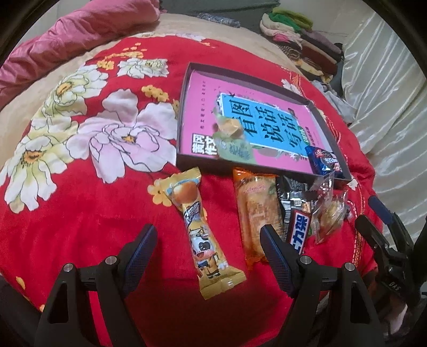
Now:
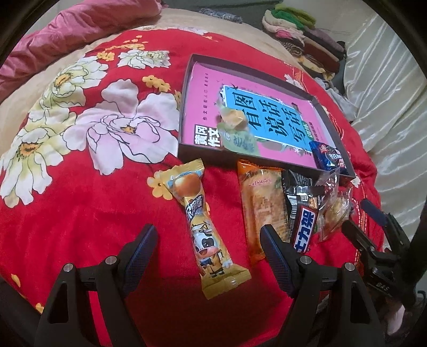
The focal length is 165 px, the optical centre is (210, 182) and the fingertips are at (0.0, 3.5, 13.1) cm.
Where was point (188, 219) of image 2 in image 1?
[186, 224]
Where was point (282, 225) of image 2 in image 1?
[276, 229]
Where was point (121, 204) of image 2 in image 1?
[123, 211]
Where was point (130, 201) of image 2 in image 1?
[131, 208]
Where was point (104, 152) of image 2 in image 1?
[106, 161]
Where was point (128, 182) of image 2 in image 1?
[130, 191]
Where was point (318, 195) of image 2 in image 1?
[311, 200]
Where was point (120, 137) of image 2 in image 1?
[121, 147]
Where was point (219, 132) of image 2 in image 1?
[215, 141]
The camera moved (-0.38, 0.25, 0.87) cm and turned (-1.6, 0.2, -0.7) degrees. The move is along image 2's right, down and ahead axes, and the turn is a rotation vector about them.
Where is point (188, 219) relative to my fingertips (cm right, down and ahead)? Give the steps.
Same point in image 1: (186, 224)
Lens distortion: small
Without the rotation = (186, 224) rotated by (1.6, -0.2, 0.7) degrees = (185, 219)
Shift in x = 185 - 188 = -3 px, too small to triangulate
Estimated depth ≈ 12.0 cm
Right of the camera = (x - centre x) × depth / focal length = (188 - 210) × 12.0 / 165 = -1.6 cm
Down from the camera = (y - centre y) × depth / focal length = (219 - 182) × 12.0 / 165 = 2.7 cm
Offset = (right, down, depth) - fingertips = (-1.6, 2.7, 12.0) - (0.0, 3.5, 13.1) = (-1.6, -0.8, -1.1) cm
If I closed now, would that point be between the fingertips? maybe
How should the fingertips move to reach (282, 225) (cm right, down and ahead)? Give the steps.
Same point in image 1: (276, 229)
Lens distortion: small
Without the rotation = (276, 229) rotated by (1.6, -0.2, 0.7) degrees = (274, 225)
Shift in x = 274 - 282 = -8 px, too small to triangulate
Estimated depth ≈ 14.7 cm
Right of the camera ≈ 7.0 cm
Down from the camera ≈ 4.1 cm
Offset = (right, down, depth) - fingertips = (7.0, 4.1, 14.7) - (0.0, 3.5, 13.1) = (7.0, 0.6, 1.6) cm
If I closed now, would that point be between the fingertips? no
